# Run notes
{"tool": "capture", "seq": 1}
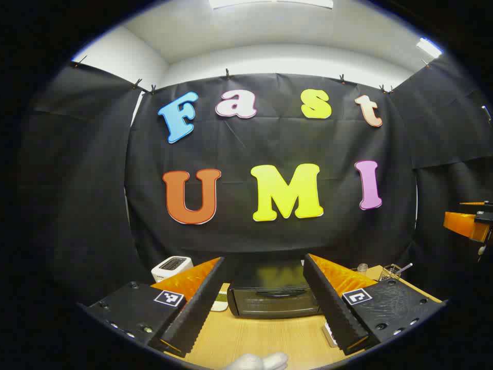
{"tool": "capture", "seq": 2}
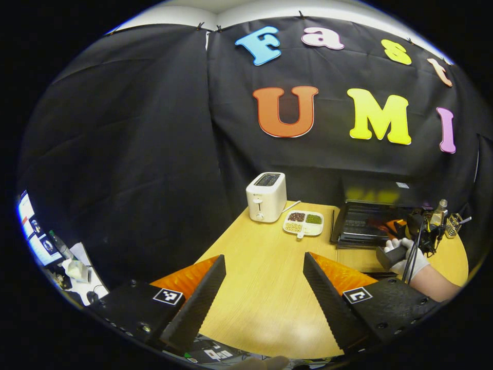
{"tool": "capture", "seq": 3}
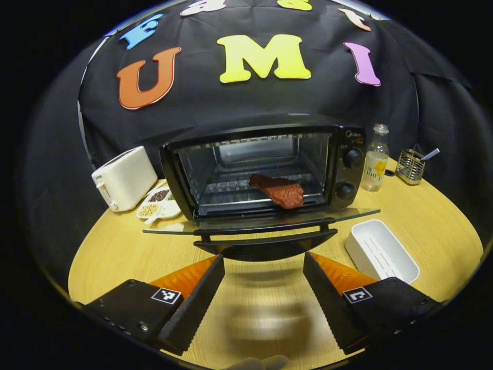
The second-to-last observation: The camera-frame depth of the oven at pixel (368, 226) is 42.1 cm.
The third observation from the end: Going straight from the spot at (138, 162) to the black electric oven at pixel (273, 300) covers 88.0 cm.
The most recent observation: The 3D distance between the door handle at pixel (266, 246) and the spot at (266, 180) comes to 18.4 cm.
